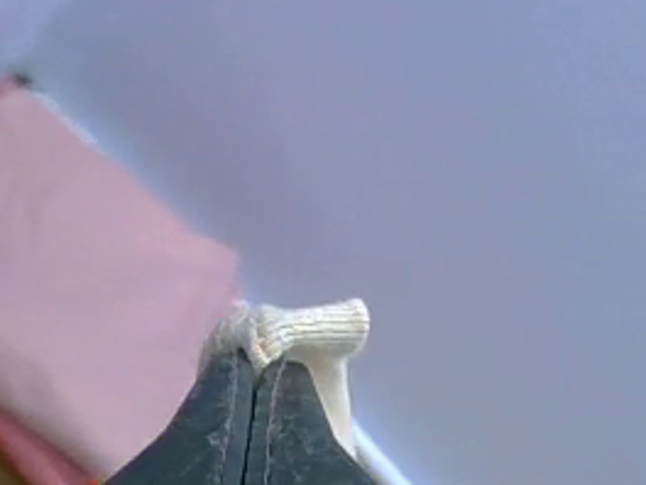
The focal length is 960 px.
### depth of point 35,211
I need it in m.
Approximately 0.618 metres.

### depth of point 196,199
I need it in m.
Approximately 0.816 metres.

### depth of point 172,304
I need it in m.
Approximately 0.640 metres.

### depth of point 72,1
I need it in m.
Approximately 0.772 metres.

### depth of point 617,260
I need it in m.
Approximately 0.678 metres.

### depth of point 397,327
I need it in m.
Approximately 0.786 metres.

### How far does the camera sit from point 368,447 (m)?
Approximately 0.842 metres.

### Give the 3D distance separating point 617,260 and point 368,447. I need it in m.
Approximately 0.288 metres.

